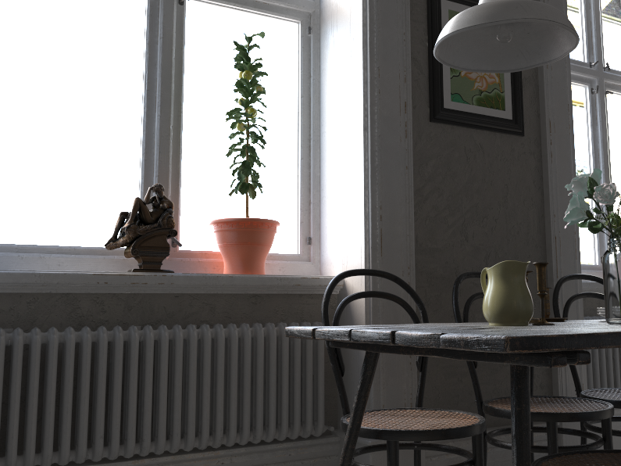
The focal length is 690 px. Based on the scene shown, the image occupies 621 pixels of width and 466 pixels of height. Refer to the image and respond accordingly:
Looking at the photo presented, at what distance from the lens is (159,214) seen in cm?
253

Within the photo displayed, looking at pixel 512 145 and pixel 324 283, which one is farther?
pixel 512 145

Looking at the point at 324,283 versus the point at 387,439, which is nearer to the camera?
the point at 387,439

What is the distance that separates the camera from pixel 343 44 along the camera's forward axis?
285 centimetres

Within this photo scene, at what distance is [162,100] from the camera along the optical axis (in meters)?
2.71

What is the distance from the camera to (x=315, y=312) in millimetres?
2744

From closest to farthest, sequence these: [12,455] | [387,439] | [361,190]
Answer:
[387,439], [12,455], [361,190]

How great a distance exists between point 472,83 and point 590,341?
6.20 feet

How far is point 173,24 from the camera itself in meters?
2.76

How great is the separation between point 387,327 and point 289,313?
1.03m

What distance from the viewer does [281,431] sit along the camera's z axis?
2.53m

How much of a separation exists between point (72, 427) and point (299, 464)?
0.82m

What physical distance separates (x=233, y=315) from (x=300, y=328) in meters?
0.76

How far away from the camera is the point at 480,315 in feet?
9.33

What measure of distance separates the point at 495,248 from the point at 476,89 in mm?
693

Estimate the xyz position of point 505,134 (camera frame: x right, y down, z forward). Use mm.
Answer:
(862, -438, 3004)

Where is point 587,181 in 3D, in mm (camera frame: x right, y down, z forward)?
(734, -135, 1782)

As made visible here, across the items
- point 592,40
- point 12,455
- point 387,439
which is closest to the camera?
point 387,439

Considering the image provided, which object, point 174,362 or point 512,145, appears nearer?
point 174,362

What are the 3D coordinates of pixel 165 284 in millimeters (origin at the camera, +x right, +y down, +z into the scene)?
(-499, 178, 2439)

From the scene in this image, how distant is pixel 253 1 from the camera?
9.69 ft

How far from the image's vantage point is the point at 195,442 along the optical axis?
2412mm

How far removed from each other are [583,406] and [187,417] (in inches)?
53.1
